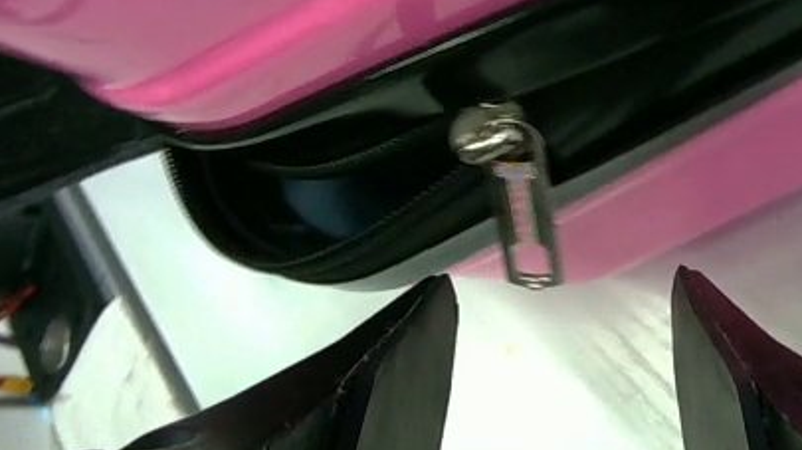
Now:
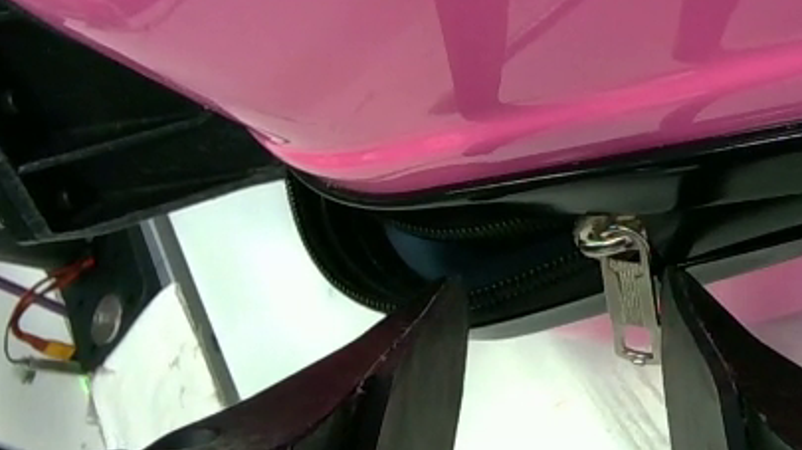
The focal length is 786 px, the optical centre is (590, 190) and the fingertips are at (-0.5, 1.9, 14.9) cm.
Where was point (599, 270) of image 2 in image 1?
[485, 181]
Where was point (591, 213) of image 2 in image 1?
[468, 103]
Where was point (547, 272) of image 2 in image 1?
[434, 196]
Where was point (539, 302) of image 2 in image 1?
[429, 236]
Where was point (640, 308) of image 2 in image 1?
[535, 222]
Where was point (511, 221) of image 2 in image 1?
[388, 133]
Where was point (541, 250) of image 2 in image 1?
[423, 168]
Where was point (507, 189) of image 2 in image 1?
[372, 86]
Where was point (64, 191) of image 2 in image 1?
out of view
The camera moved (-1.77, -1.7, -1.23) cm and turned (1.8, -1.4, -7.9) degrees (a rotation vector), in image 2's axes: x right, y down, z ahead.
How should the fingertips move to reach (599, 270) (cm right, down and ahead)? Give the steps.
Same point in image 1: (485, 181)
Lens distortion: small
Corrected for the turn = (485, 181) rotated by (-1.8, 1.4, 7.9) degrees = (505, 193)
Parallax in x = 505 - 599 = -94 px
Pixels from centre = 505 - 590 = -85 px
Depth = (focal length * move right - pixels from centre * move ahead) / parallax = (786 * (-1.77) - (-85) * (-1.23)) / (-94) = (-1391.22 - 104.55) / (-94) = -1495.77 / (-94) = 15.9 cm
Right of the camera = (x - centre x) * depth / focal length = (599 - 590) * 15.9 / 786 = 0.2 cm
Down from the camera = (y - centre y) * depth / focal length = (270 - 190) * 15.9 / 786 = 1.6 cm
Offset = (right, down, depth) - fingertips = (0.2, 1.6, 15.9) - (-0.5, 1.9, 14.9) = (0.7, -0.3, 1.0) cm
If I closed now, would that point be between the fingertips? maybe
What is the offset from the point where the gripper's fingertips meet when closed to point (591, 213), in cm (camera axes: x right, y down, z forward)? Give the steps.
Same point in image 1: (468, 103)
Lens distortion: small
Corrected for the turn = (468, 103) rotated by (-1.8, 1.4, 7.9) degrees = (499, 114)
Parallax in y = 114 - 213 = -99 px
Pixels from centre = 114 - 190 = -76 px
Depth = (focal length * move down - pixels from centre * move ahead) / parallax = (786 * (-1.7) - (-76) * (-1.23)) / (-99) = (-1336.2 - 93.48) / (-99) = -1429.68 / (-99) = 14.4 cm
Right of the camera = (x - centre x) * depth / focal length = (591 - 590) * 14.4 / 786 = 0.0 cm
Down from the camera = (y - centre y) * depth / focal length = (213 - 190) * 14.4 / 786 = 0.4 cm
Offset = (right, down, depth) - fingertips = (0.0, 0.4, 14.4) - (-0.5, 1.9, 14.9) = (0.5, -1.5, -0.5) cm
If I closed now, would that point be between the fingertips? maybe
